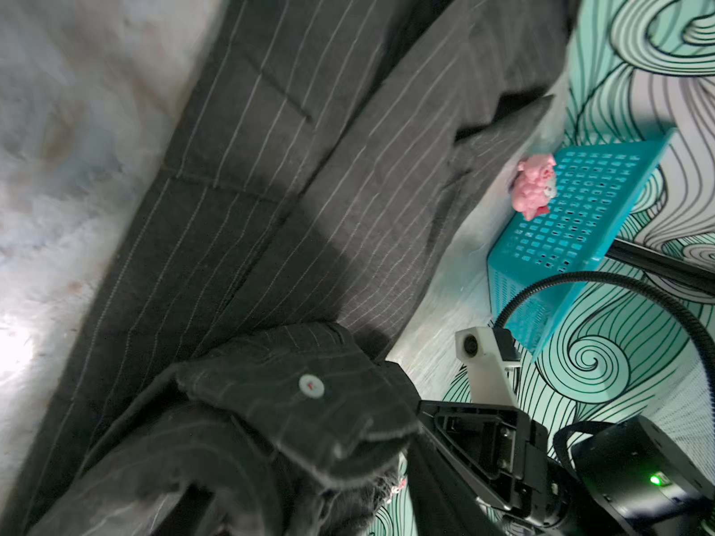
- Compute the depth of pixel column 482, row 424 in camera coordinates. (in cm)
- 24.4 cm
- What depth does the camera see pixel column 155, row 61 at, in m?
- 0.089 m
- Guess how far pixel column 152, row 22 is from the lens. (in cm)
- 8.5 cm
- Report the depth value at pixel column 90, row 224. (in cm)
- 9.2 cm
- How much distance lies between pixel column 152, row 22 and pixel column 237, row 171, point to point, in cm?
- 4.7 cm
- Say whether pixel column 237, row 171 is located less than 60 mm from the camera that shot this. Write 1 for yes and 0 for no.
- 0
